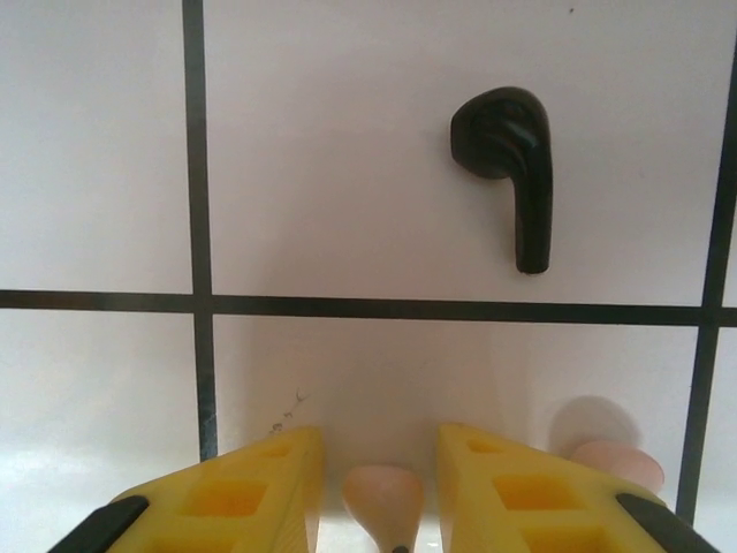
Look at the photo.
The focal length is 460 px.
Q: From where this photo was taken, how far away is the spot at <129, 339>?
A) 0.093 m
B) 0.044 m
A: A) 0.093 m
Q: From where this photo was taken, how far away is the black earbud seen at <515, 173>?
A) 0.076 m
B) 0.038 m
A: A) 0.076 m
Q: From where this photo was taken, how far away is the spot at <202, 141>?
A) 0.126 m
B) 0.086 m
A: B) 0.086 m
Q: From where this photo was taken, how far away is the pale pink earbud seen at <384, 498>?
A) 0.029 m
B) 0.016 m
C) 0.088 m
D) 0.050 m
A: C) 0.088 m
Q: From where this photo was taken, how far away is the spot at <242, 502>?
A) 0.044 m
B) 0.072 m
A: B) 0.072 m
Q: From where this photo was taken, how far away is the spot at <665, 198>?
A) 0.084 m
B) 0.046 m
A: A) 0.084 m
